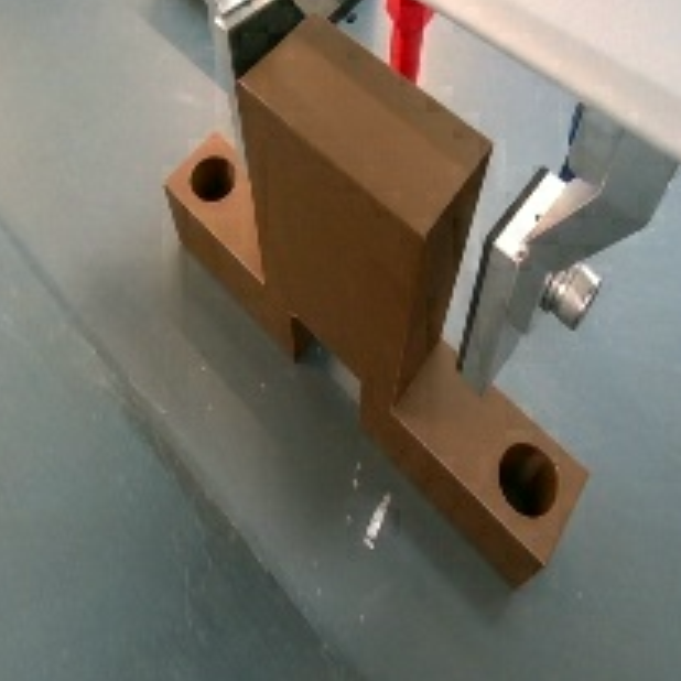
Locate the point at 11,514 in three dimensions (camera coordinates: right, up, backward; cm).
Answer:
(-9.2, -3.6, -14.2)

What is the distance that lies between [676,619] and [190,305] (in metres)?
0.21

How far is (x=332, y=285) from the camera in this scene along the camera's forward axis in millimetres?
158

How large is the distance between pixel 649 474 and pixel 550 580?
5.4 cm

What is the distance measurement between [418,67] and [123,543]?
200 millimetres

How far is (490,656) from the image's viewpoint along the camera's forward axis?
6.90 inches

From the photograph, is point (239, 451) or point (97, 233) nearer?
point (239, 451)

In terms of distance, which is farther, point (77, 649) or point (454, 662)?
point (454, 662)

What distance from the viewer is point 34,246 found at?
0.781ft

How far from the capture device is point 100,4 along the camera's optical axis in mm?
305

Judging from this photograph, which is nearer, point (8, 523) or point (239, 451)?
point (8, 523)

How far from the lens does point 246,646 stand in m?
0.15

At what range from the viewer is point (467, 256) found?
0.784 ft

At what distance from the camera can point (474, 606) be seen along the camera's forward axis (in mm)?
181

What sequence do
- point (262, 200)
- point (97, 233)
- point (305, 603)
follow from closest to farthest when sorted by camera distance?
1. point (262, 200)
2. point (305, 603)
3. point (97, 233)

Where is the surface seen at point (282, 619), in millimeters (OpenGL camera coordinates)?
(-19, -67, -164)

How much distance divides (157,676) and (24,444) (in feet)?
0.23

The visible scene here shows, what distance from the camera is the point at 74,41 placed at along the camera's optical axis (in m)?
0.29

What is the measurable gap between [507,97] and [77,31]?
245mm

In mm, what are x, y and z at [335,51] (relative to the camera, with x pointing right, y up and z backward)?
(-1, 58, -139)

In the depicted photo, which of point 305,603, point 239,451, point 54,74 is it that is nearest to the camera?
point 305,603

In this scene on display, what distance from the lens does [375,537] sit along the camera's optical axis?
0.624 ft

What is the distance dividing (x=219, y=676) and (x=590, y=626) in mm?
127
